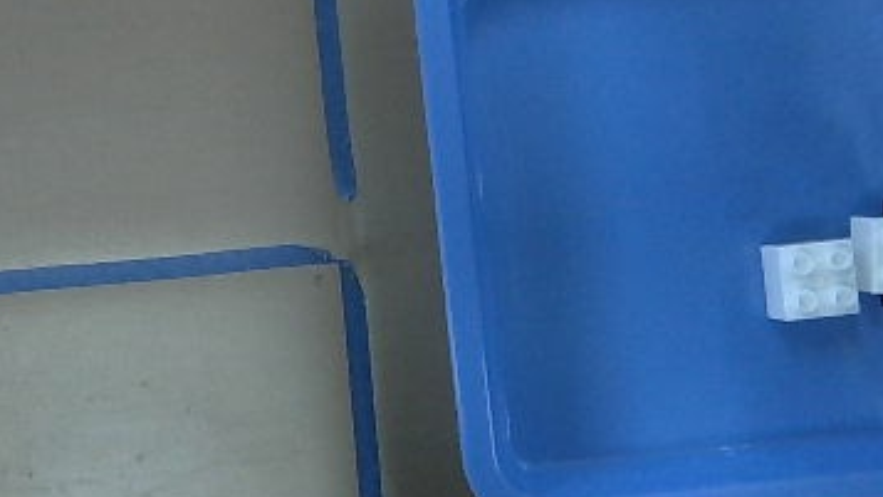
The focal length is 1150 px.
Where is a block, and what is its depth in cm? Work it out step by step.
Position in the image: (810, 275)
Edge pixels: (764, 284), (855, 275)
Apparent span = √((855 − 764)² + (284 − 275)²) = 91 px
Real span ≈ 3.7 cm
Depth = focal length × real span ÷ apparent span = 1150 × 3.7 ÷ 91 = 46.8 cm
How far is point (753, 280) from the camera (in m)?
0.509
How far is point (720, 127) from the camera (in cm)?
51.0
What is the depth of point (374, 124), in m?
0.514
